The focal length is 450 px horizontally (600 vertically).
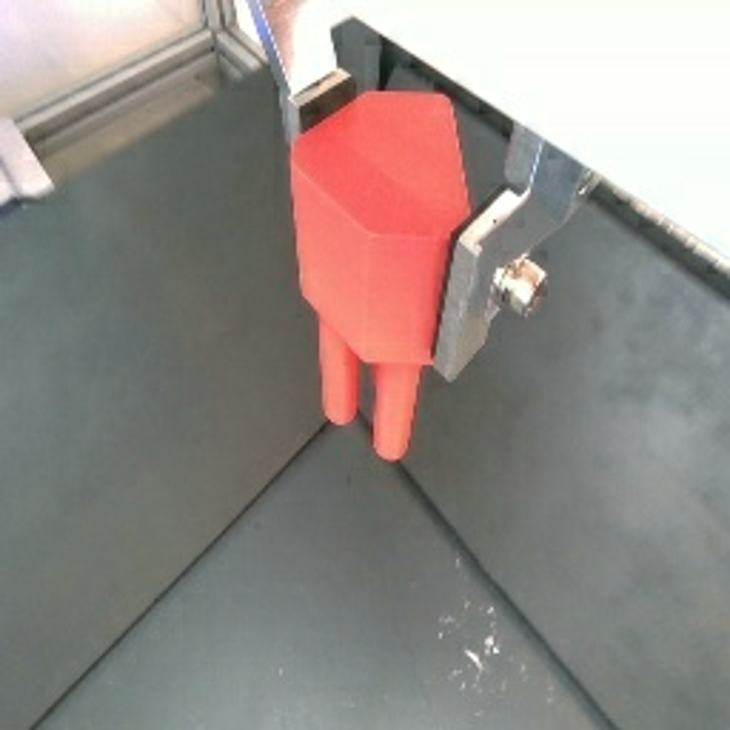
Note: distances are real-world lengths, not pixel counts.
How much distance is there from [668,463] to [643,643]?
0.087m

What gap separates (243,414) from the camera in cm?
34.0

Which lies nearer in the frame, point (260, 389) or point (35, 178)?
point (260, 389)

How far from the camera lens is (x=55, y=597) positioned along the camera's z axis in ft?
0.923

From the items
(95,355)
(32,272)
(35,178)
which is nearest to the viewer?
(32,272)

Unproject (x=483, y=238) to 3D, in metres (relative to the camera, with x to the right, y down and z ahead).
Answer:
(0.029, -0.022, 0.101)

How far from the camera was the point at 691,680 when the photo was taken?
0.267 m

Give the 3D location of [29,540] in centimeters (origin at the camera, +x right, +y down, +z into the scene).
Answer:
(-20.1, 8.0, 27.2)

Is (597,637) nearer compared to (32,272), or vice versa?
(32,272)

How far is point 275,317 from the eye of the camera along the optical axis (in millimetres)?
347

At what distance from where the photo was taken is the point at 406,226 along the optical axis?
11.8cm

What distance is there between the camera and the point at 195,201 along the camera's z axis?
1.009 ft

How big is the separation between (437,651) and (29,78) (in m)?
0.749

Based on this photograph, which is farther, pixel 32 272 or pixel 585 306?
pixel 585 306

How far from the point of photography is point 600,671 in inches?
11.44

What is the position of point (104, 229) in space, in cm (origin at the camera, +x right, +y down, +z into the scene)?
(-15.9, -6.6, 28.0)

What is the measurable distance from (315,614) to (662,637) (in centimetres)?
22.5

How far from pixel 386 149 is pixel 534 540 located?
25.3 centimetres

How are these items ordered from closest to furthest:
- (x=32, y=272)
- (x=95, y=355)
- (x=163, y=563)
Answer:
1. (x=32, y=272)
2. (x=95, y=355)
3. (x=163, y=563)

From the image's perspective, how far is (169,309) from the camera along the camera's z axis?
30.5 cm

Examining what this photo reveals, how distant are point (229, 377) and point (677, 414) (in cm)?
29.7

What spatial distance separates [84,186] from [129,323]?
68mm

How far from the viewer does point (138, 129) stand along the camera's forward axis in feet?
2.280
